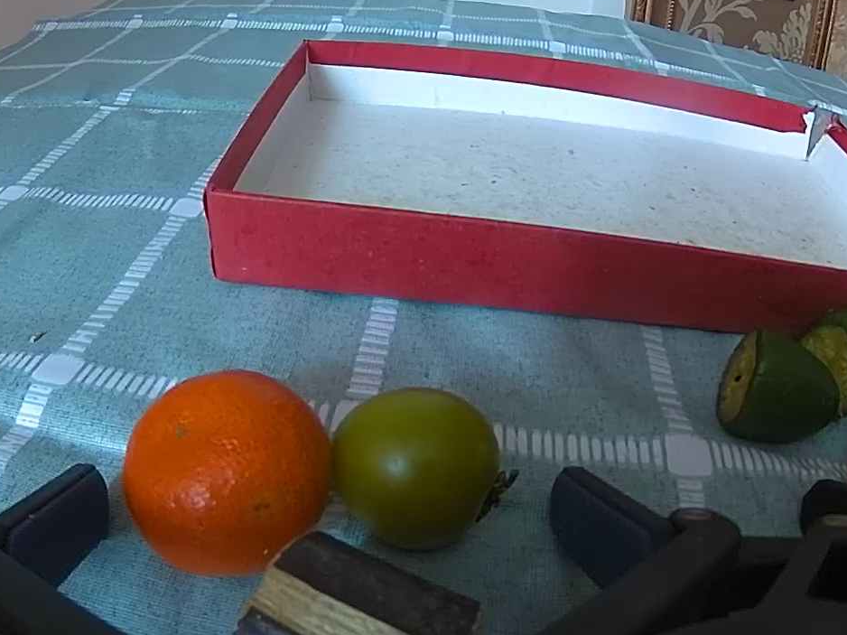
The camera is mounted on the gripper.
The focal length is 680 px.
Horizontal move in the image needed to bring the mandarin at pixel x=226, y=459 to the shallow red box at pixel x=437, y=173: right.
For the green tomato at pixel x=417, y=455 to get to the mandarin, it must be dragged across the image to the left.
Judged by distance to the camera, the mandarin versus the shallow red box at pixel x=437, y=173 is closer.
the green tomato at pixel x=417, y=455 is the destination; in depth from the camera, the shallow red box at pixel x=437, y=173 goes closer
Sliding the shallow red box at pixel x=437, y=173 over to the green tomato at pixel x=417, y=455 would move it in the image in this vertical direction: down.
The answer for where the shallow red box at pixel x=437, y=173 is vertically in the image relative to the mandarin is up.
